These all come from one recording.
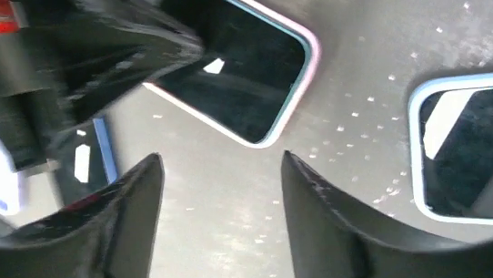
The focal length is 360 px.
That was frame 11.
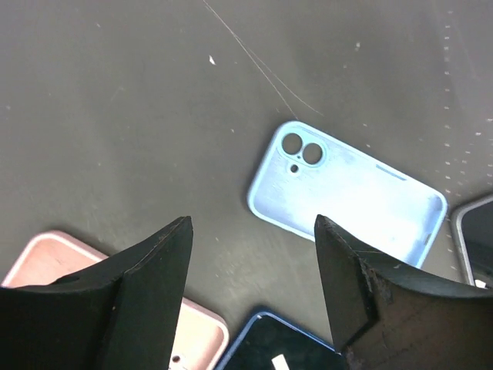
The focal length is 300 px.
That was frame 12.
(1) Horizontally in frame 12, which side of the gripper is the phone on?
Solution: left
